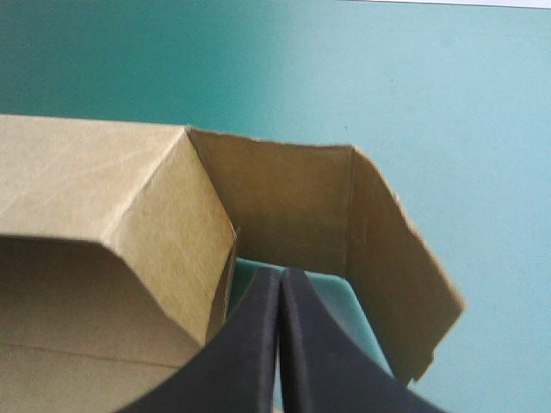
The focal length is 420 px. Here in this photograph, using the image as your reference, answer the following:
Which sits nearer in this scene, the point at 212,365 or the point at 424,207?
the point at 212,365

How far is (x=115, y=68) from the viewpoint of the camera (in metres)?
0.553

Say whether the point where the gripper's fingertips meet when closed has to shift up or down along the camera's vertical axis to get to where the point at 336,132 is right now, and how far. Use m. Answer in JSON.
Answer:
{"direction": "up", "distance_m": 0.093}

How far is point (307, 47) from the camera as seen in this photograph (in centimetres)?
54.7

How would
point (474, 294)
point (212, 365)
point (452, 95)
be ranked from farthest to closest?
point (452, 95), point (474, 294), point (212, 365)

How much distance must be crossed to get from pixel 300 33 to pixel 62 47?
32.2 cm

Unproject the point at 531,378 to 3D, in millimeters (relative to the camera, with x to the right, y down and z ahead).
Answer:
(206, 153, 342)

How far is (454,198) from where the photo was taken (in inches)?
16.80

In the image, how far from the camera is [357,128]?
0.478 metres

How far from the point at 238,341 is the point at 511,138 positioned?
1.512ft

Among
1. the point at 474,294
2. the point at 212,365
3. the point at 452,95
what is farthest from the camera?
the point at 452,95

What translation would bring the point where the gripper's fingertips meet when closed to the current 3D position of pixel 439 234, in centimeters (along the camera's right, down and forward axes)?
(15.7, 1.4, 28.7)

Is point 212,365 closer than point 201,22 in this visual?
Yes

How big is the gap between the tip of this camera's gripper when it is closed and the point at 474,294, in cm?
31.7

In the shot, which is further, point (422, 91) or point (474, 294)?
point (422, 91)

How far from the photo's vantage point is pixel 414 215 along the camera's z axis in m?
0.421

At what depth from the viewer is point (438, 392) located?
342 millimetres

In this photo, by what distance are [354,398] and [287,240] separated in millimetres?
286

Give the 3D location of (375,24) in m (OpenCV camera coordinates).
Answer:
(0.132, -0.212, 0.559)

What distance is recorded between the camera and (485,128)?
0.464 metres

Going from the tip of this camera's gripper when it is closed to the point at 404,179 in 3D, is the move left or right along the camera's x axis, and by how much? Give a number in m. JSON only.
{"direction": "right", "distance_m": 0.133}

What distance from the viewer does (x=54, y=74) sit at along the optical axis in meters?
0.556

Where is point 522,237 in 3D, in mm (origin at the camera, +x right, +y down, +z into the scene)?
(231, 48, 400)

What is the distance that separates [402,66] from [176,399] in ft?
1.703

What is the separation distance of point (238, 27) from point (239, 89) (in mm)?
110

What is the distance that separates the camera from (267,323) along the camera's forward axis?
0.289 ft

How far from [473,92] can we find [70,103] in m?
0.480
